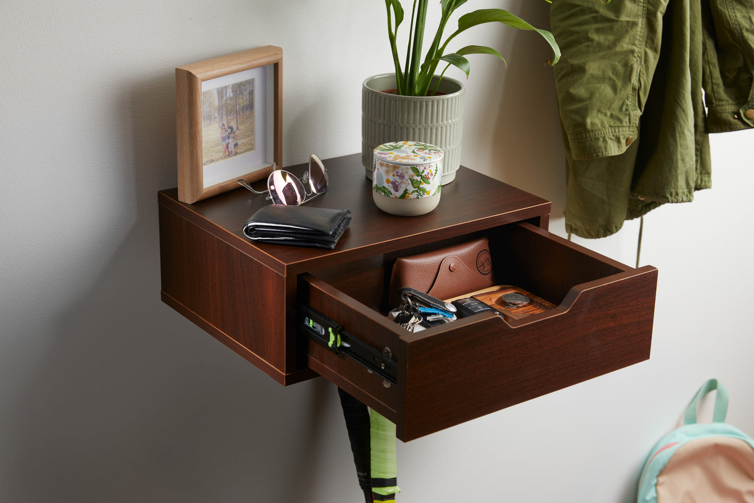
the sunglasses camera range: 1.42 meters
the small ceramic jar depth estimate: 1.38 meters
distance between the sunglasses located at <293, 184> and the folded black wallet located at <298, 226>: 0.13 meters
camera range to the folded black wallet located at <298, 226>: 1.30 meters
